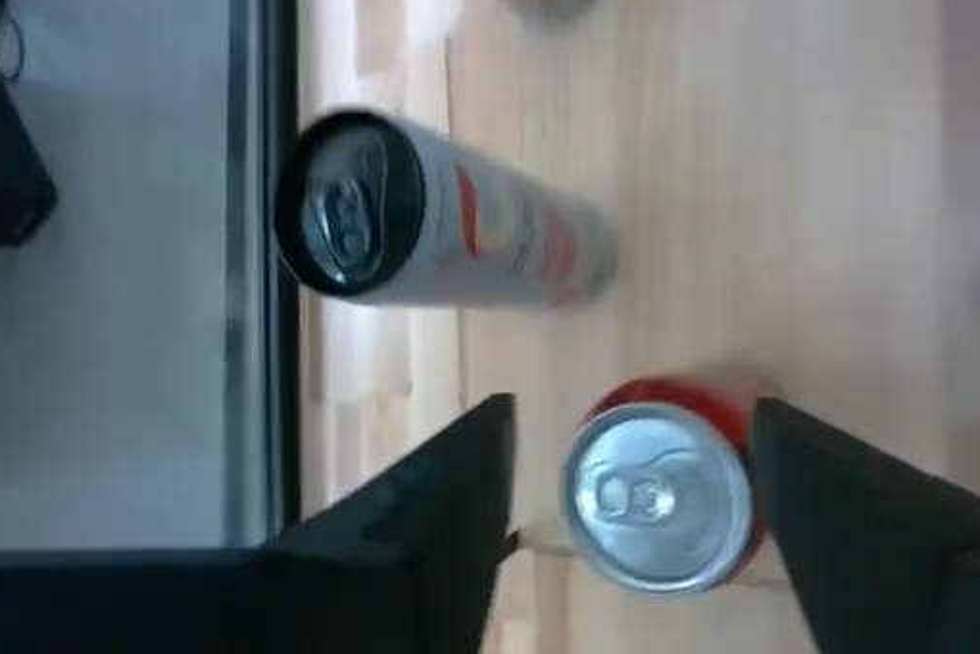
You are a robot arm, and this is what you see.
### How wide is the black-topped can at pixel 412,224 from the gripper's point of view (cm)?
4.9 cm

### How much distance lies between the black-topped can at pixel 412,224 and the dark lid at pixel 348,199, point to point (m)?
Around 0.023 m, point to point.

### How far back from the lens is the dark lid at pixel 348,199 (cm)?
I'd say 17.7 cm.

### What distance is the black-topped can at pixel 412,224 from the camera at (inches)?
6.7 in, roughly.

